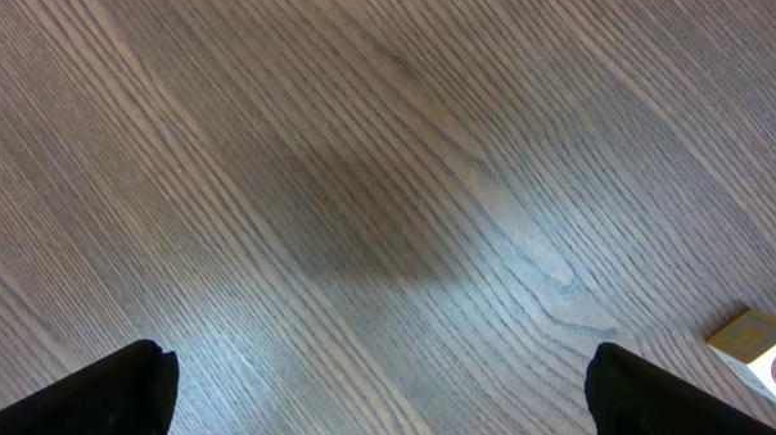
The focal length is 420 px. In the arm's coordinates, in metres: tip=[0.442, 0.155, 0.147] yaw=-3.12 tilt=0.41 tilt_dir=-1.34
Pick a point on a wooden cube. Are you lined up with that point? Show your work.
Wooden cube: pixel (744, 341)
Spot straight below the gripper: (389, 261)
Gap right in the image ≈ 0.182 m
Gap up in the image ≈ -0.033 m
Image right, in the arm's axes = (cos(yaw), sin(yaw)) = (cos(-3.12), sin(-3.12)) = (-1.000, -0.022)
Image up, in the arm's axes = (-sin(yaw), cos(yaw)) = (0.022, -1.000)
Move = gap right * image right + gap up * image up = 0.182 * (-1.000, -0.022) + (-0.033) * (0.022, -1.000) = (-0.183, 0.029) m
Target = tip + move = (0.442, 0.155) + (-0.183, 0.029) = (0.259, 0.184) m
Distance to move = sqrt((-0.183)^2 + 0.029^2) = 0.185 m
Lined up (within 0.02 m)? 0.185 >= 0.02, so no
